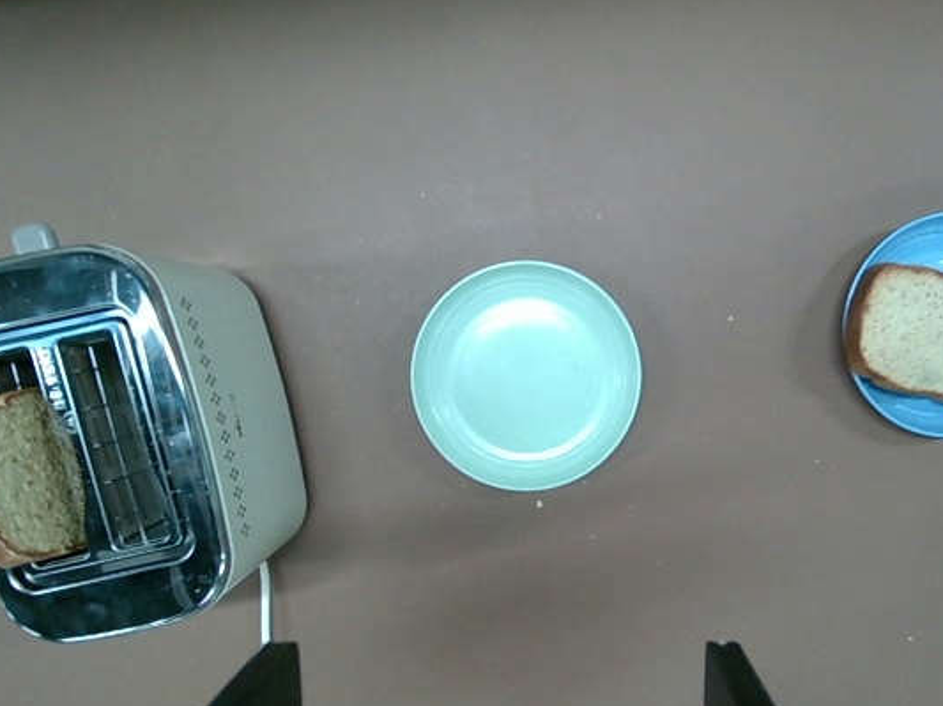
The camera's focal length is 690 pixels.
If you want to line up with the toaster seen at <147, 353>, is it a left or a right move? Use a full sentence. With the gripper as reference, the toaster seen at <147, 353> sits to the left.
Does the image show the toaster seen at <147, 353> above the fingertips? Yes.
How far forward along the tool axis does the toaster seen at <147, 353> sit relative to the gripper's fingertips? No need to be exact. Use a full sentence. The forward distance from the fingertips along the gripper's pointing direction to the toaster seen at <147, 353> is 0.27 meters.
